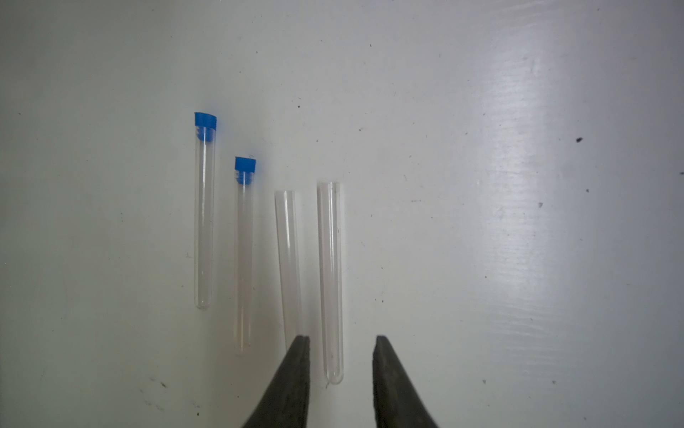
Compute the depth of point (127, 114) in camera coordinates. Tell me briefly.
In camera coordinates, point (127, 114) has a depth of 9.2 inches.

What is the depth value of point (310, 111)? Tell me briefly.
Point (310, 111) has a depth from the camera of 7.6 inches.

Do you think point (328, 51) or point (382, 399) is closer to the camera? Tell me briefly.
Between point (382, 399) and point (328, 51), the nearer to the camera turns out to be point (382, 399).

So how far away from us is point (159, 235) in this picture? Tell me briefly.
The distance between the lens and point (159, 235) is 9.1 inches.

